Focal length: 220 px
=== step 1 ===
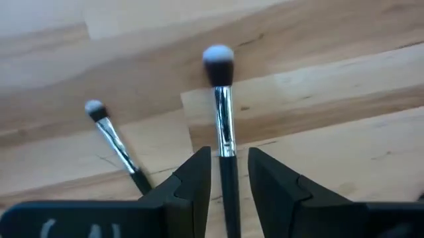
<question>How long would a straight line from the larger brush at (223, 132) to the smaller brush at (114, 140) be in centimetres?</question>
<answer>7.5</answer>
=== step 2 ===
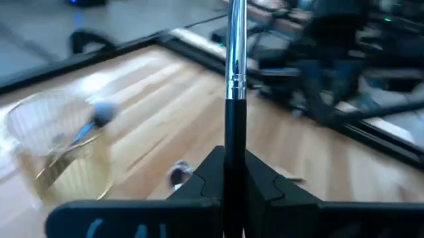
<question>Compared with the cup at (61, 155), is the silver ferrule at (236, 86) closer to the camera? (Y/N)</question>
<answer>Y</answer>
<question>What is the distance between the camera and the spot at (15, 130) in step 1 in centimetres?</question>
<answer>14.3</answer>
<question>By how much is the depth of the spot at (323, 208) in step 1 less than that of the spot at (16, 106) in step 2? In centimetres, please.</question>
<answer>13.7</answer>
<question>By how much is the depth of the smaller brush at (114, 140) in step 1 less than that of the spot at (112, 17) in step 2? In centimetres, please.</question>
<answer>255.2</answer>
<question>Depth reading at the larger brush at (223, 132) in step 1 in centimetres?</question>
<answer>14.1</answer>
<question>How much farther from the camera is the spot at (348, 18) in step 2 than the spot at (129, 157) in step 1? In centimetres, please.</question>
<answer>7.5</answer>
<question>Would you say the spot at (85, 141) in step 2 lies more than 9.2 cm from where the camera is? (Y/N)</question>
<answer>Y</answer>
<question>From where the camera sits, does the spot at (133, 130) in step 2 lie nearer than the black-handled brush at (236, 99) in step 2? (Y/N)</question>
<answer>N</answer>
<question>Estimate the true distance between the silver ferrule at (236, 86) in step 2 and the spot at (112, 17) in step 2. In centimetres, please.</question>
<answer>319.6</answer>
